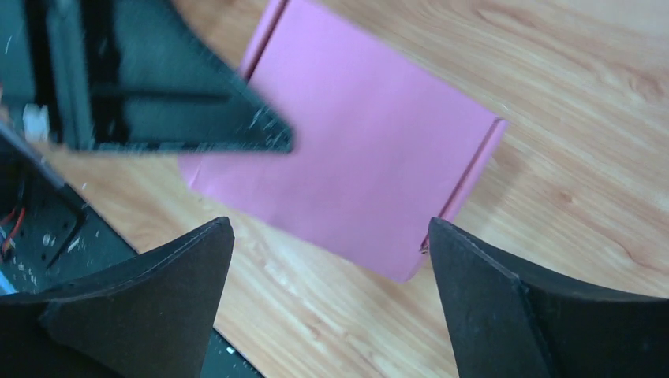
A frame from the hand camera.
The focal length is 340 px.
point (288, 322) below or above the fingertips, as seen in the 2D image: below
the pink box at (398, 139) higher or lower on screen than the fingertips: higher
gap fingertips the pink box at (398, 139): 61 mm
